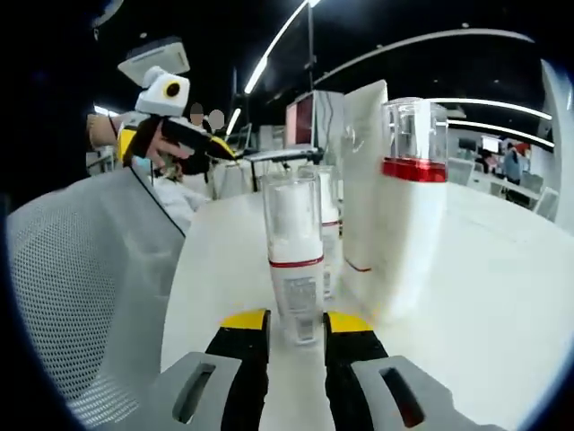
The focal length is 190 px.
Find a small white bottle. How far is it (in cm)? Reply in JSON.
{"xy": [290, 193], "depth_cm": 7.7}
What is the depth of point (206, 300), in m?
0.171
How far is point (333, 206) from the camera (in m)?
0.132
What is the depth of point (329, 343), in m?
0.073
